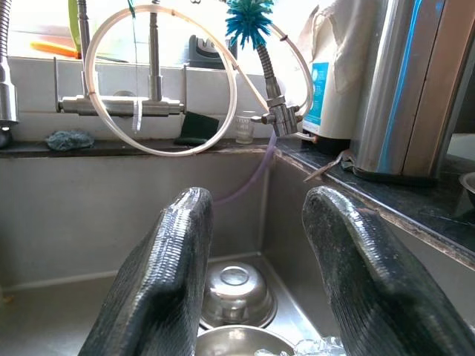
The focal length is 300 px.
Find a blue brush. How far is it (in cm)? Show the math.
Position in the image: (248, 21)
Opposite edges: (226, 21), (267, 25)
Size in pixels = √((267 − 226)² + (25 − 21)²) = 41 px
Actual size ≈ 5.0 cm
Depth = focal length × actual size / size in pixels = 300 × 5.0 / 41 = 36.6 cm
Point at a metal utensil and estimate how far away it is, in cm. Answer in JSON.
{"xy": [231, 340], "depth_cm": 39.7}
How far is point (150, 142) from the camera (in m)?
0.512
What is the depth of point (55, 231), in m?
0.474
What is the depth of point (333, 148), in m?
0.503
